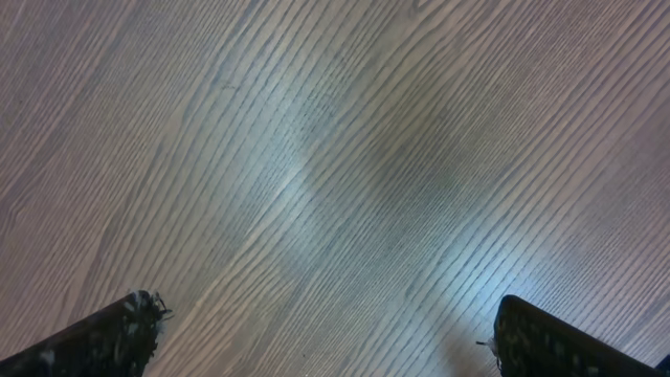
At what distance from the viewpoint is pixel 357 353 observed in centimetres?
36.4

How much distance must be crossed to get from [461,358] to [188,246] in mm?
311

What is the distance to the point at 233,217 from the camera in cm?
34.2

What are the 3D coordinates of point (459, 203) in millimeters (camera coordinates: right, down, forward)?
(125, 16, 334)

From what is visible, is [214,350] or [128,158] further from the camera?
[214,350]

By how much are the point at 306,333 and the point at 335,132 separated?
214 millimetres

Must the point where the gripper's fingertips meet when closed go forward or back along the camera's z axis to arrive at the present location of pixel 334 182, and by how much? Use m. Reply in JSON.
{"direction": "forward", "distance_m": 0.239}

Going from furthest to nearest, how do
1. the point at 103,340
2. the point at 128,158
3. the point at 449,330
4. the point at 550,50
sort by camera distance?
the point at 449,330, the point at 128,158, the point at 550,50, the point at 103,340

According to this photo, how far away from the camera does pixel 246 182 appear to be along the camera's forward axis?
33.6 centimetres

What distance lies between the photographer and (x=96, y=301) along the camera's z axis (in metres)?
0.361

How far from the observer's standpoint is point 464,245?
0.341 m

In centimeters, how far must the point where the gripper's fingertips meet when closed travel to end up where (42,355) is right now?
6.2

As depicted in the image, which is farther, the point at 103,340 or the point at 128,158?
the point at 128,158

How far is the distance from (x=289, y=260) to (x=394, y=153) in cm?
15.0

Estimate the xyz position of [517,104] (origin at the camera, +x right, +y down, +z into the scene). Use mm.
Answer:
(174, -78, 317)

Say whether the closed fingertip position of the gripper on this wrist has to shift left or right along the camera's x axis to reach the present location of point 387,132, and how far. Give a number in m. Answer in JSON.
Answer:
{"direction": "right", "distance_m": 0.053}

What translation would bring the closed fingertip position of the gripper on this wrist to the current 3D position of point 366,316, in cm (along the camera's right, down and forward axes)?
(3.7, 10.1, 26.1)

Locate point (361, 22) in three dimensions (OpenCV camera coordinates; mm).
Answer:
(27, -150, 308)

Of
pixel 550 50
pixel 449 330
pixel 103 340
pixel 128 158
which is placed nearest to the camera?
pixel 103 340

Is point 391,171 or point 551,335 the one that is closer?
point 551,335

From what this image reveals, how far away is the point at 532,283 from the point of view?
346 millimetres

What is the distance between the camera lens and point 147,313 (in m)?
0.084

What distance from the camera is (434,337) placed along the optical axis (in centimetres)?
35.8

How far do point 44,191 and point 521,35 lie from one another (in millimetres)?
488

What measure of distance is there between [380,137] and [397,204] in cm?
6.8

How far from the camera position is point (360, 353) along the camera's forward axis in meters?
0.364

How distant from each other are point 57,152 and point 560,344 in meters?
0.422
